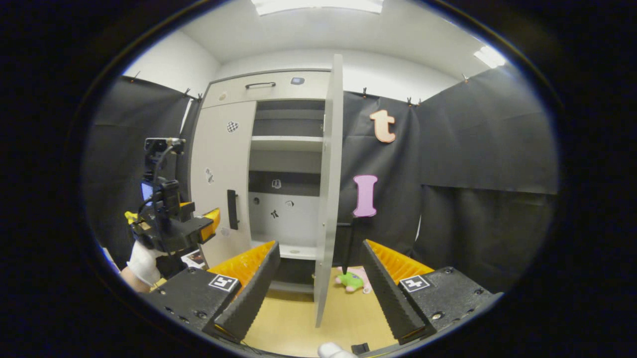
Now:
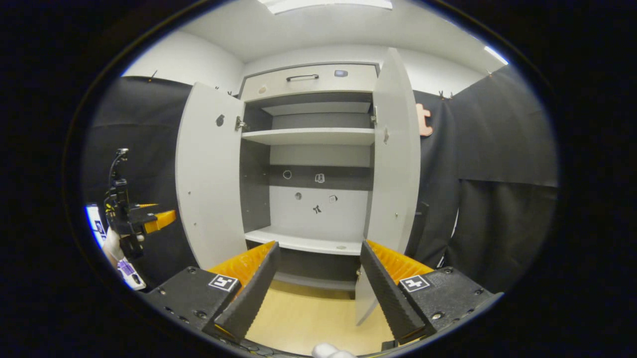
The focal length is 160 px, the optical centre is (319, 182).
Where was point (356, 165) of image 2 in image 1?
[310, 172]
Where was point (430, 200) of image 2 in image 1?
[390, 205]
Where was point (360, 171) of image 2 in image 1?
[313, 177]
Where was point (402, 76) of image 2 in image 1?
[335, 86]
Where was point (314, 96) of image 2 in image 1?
[269, 104]
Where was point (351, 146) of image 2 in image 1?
[307, 153]
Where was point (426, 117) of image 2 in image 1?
[389, 124]
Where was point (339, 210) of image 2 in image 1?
[295, 215]
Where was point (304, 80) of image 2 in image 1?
[261, 88]
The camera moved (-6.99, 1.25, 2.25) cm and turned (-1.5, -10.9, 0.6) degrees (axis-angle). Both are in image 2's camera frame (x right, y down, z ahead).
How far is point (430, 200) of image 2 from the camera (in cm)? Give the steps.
Match in image 1: (390, 205)
Lens distortion: too large to triangulate
Estimated depth: about 89.3 cm
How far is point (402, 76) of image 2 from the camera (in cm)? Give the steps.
Match in image 1: (335, 86)
Lens distortion: too large to triangulate
Estimated depth: about 17.5 cm
